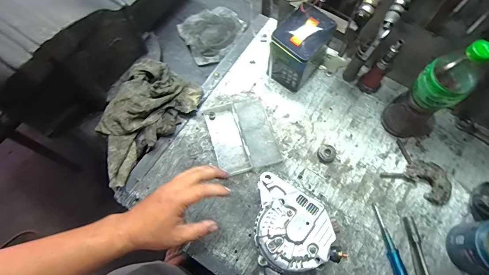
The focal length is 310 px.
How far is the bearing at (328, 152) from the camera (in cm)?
66.0
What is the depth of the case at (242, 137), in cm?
67.3
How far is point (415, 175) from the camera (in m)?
0.625
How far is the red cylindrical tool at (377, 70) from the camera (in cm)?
65.5
